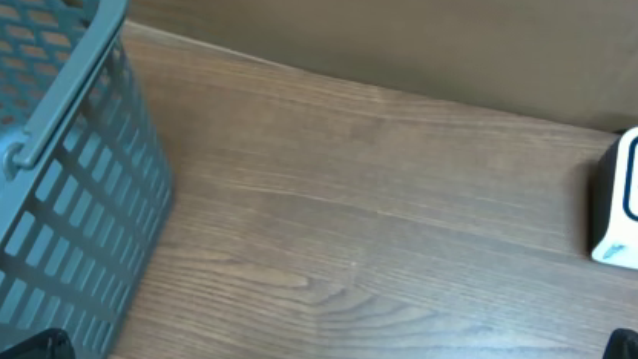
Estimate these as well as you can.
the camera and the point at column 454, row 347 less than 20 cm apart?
no

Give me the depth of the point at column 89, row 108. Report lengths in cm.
The depth is 33.2 cm.

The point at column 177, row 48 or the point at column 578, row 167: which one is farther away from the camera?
Looks like the point at column 177, row 48.

